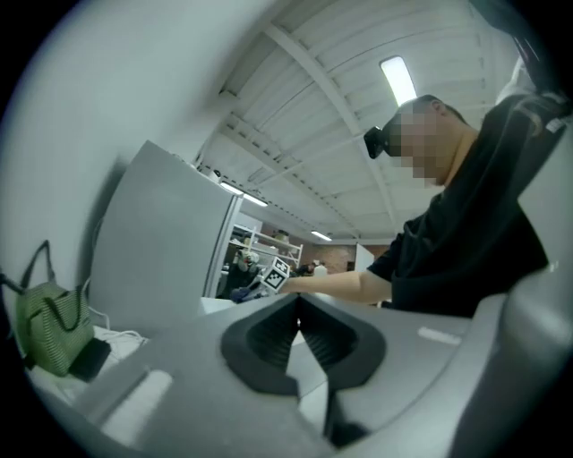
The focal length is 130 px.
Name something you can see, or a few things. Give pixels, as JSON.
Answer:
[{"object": "green bag", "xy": [40, 326]}]

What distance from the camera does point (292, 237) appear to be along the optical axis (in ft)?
16.072

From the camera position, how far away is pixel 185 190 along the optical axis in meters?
0.473

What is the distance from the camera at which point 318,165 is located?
7.119 ft

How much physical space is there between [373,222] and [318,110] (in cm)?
343.6

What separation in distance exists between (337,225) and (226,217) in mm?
4084

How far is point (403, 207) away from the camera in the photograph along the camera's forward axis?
2.579m

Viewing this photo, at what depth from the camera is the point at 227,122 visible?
1565mm

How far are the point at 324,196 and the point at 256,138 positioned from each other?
1.897m

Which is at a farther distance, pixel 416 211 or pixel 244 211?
pixel 244 211

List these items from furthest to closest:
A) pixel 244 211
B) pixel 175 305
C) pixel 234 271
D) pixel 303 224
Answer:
pixel 303 224
pixel 244 211
pixel 234 271
pixel 175 305

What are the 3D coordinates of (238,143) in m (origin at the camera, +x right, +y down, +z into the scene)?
(-0.790, -1.264, 1.768)

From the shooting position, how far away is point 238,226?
121.58 inches

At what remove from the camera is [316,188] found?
283.1cm

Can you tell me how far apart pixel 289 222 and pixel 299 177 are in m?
2.164

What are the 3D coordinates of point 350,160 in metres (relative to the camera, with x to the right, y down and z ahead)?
(0.906, -1.038, 1.873)

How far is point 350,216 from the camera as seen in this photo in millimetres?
3678

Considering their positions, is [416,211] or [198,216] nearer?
[198,216]
